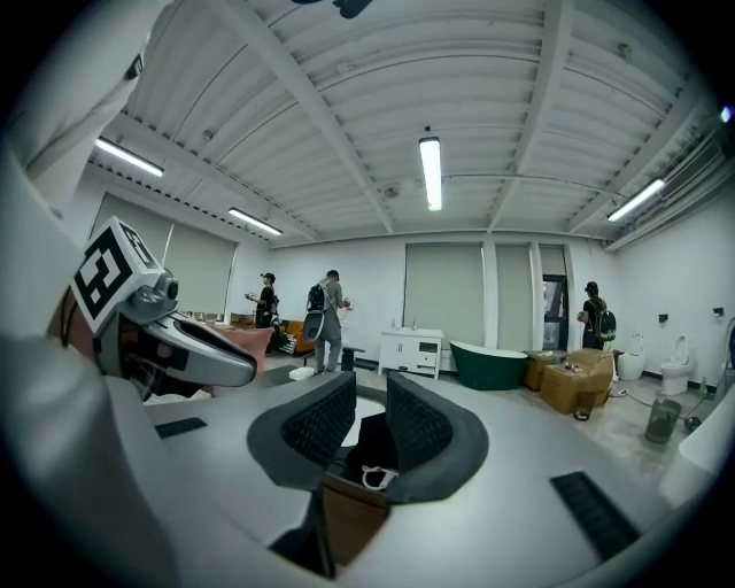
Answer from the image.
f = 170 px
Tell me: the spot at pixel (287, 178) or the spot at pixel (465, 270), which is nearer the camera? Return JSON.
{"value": "spot at pixel (287, 178)"}
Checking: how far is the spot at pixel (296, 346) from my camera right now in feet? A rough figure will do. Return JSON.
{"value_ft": 11}
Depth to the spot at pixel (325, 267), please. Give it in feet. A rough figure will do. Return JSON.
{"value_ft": 14}
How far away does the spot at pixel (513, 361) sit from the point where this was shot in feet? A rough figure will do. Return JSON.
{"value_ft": 6}
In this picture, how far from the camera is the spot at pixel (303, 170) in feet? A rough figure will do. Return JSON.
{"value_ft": 7}
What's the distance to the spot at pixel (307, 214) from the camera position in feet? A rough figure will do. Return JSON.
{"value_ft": 11}
